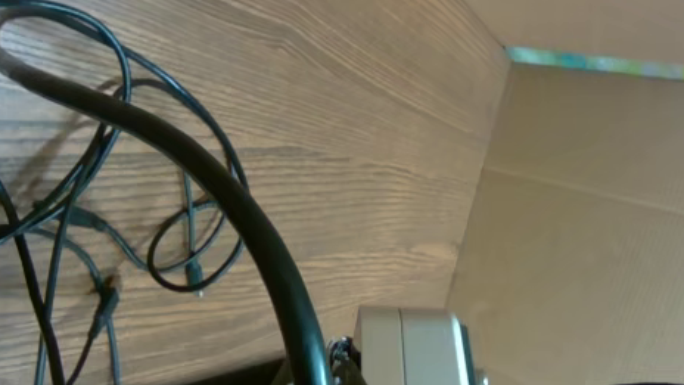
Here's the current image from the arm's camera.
**Question:** Report the depth value at the point at (154, 325). Measure in centimetres. A rough figure will do. Spell it out.
**Answer:** Thirty-eight centimetres

**Question:** In this image, is the point at (161, 283) over 25 centimetres away from the camera? True or false?
**Answer:** True

**Question:** Estimate depth: the point at (680, 314). Measure in centimetres. A rough figure will do. Spell it out.
**Answer:** Seventy-nine centimetres

**Question:** Can you tell if the point at (251, 286) is more than 27 centimetres away from the camera? True or false?
**Answer:** True

**Question:** From the camera's point of view, is the point at (475, 158) more than 200 centimetres away? True or false?
**Answer:** False

**Question:** Judging by depth only, is the point at (361, 211) nearer to the viewer than the point at (50, 211)? True or false?
**Answer:** False

